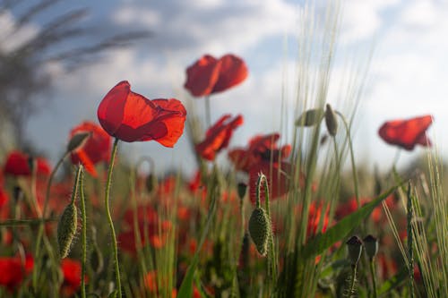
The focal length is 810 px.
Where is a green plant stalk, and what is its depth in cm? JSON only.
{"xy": [109, 217], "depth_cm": 55.9}
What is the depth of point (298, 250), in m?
0.658
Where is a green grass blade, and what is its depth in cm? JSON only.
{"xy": [341, 228], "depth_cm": 61.9}
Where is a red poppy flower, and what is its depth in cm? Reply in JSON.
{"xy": [141, 116], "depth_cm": 59.8}
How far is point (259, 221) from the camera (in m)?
0.587
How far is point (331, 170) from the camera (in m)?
0.684
